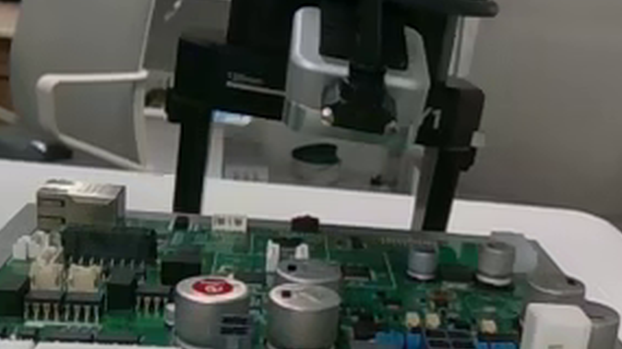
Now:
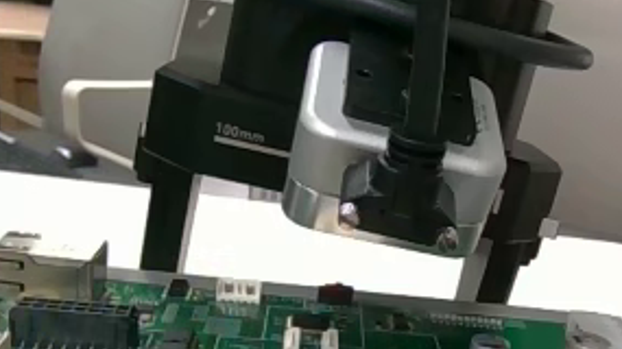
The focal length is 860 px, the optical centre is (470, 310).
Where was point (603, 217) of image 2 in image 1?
[566, 193]
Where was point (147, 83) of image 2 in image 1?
[119, 76]
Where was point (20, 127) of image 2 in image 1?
out of view
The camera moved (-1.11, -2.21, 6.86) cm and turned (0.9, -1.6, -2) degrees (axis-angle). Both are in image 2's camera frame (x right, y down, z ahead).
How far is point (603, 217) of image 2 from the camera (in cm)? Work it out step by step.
In image 1: (566, 193)
Lens distortion: small
Corrected for the turn = (566, 193) rotated by (-0.9, 1.6, 2) degrees = (594, 210)
Shift in x = 594 - 603 = -9 px, too small to triangulate
Depth ~ 182.0 cm
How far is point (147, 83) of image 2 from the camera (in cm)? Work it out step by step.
In image 1: (119, 76)
Lens distortion: small
Corrected for the turn = (119, 76) rotated by (-0.9, 1.6, 2) degrees = (156, 81)
Shift in x = 156 - 147 = 9 px, too small to triangulate
Depth ~ 153.3 cm
